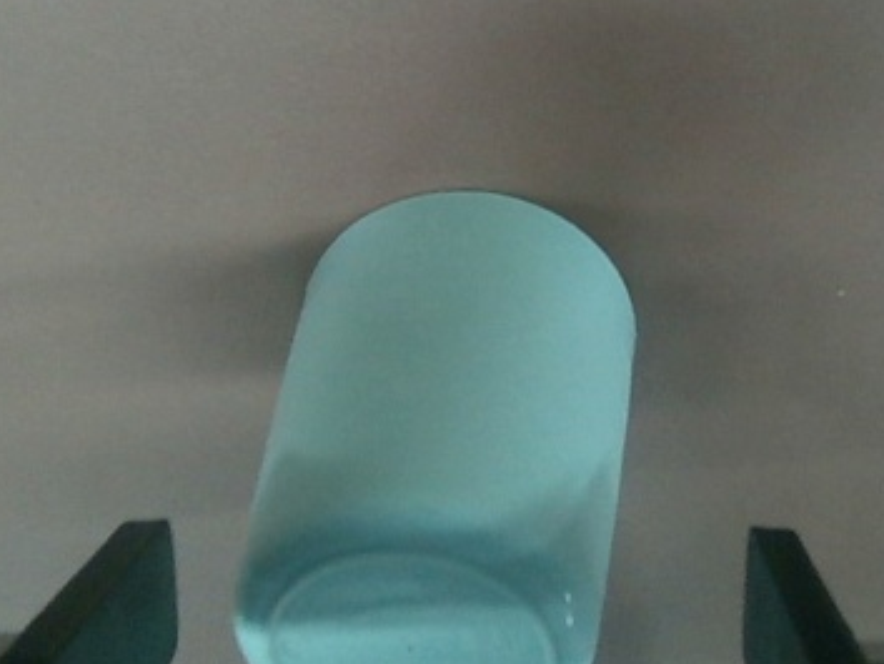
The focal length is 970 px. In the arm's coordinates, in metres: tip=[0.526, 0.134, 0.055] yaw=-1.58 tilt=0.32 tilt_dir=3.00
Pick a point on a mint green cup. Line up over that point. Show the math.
Mint green cup: at (442, 497)
Where the gripper would land: (470, 549)
Gap right in the picture: about -0.002 m
Gap up in the picture: about 0.026 m
Picture right, in the arm's axes = (cos(yaw), sin(yaw)) = (cos(-1.58), sin(-1.58)) = (-0.009, -1.000)
Picture up, in the arm's axes = (-sin(yaw), cos(yaw)) = (1.000, -0.009)
Move = gap right * picture right + gap up * picture up = -0.002 * (-0.009, -1.000) + 0.026 * (1.000, -0.009) = (0.026, 0.002) m
Target = tip + move = (0.526, 0.134) + (0.026, 0.002) = (0.552, 0.136) m
Distance to move = sqrt(0.026^2 + 0.002^2) = 0.026 m
Lined up before moving (within 0.02 m)? 0.026 >= 0.02, so no
